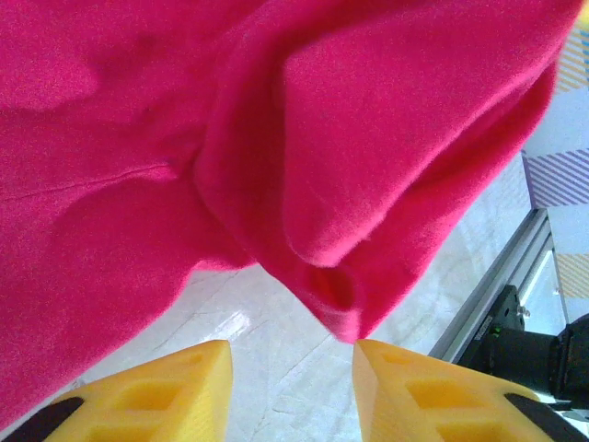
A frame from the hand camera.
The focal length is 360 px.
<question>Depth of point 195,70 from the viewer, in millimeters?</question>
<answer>167 millimeters</answer>
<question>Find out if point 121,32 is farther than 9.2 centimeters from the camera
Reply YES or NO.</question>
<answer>YES</answer>
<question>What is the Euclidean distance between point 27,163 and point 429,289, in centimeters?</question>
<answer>31.3 centimeters</answer>
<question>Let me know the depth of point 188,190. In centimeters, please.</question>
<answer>17.0 centimeters</answer>
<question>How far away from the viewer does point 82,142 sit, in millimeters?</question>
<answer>141 millimeters</answer>
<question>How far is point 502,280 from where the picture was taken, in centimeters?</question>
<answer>45.2 centimeters</answer>
